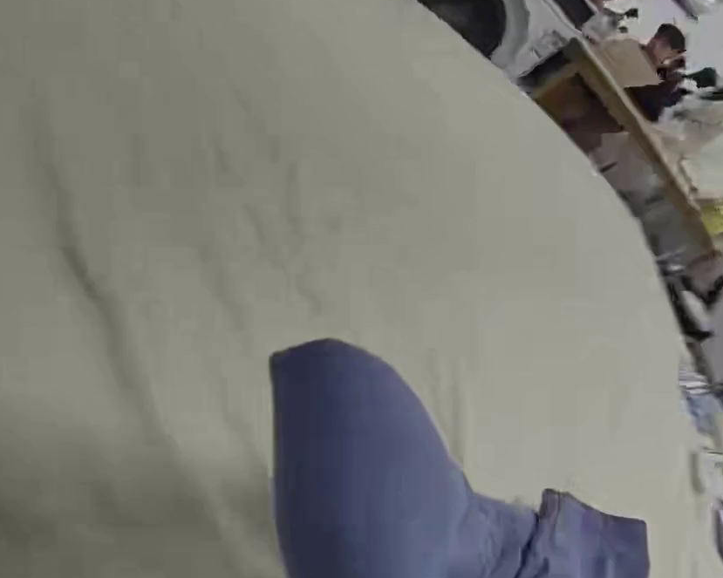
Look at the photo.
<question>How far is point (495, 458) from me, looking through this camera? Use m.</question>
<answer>0.336m</answer>
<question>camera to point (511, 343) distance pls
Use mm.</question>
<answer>430mm</answer>
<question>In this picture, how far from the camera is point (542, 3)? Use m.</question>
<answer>1.283m</answer>
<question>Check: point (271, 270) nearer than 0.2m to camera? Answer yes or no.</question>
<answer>no</answer>
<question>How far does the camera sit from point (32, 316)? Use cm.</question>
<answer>17.9cm</answer>
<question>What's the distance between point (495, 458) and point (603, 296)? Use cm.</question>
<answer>49.0cm</answer>
